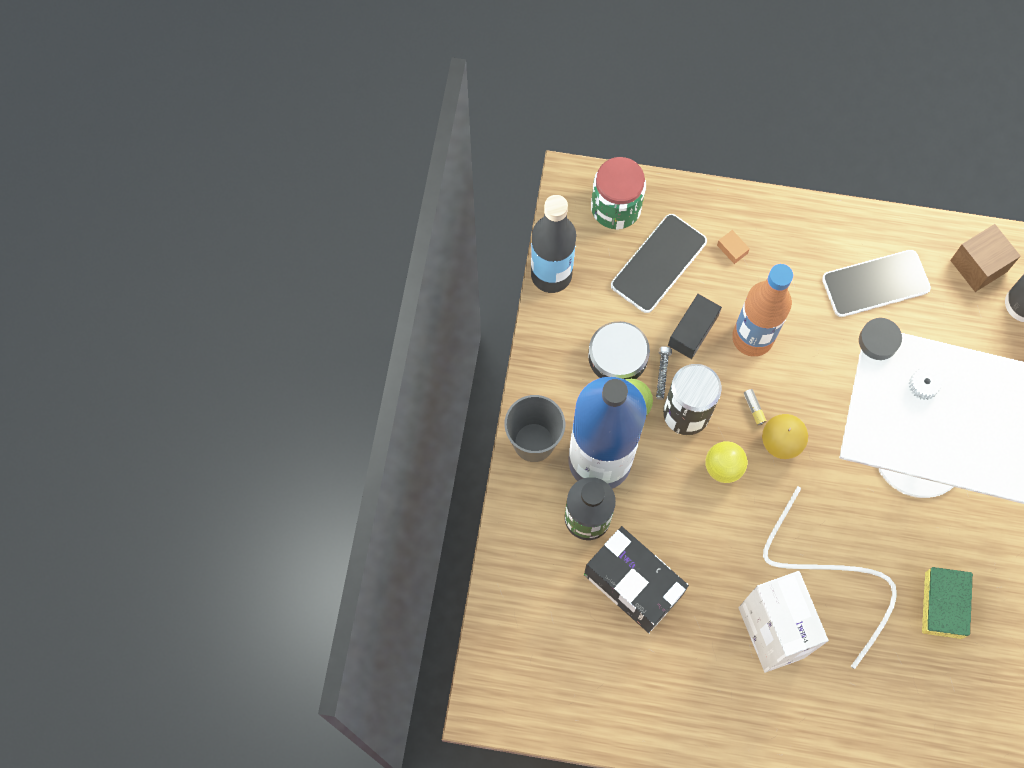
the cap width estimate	0.2 feet.
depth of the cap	6.2 feet.
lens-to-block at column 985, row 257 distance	6.8 feet.
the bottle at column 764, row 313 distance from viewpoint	6.4 feet.
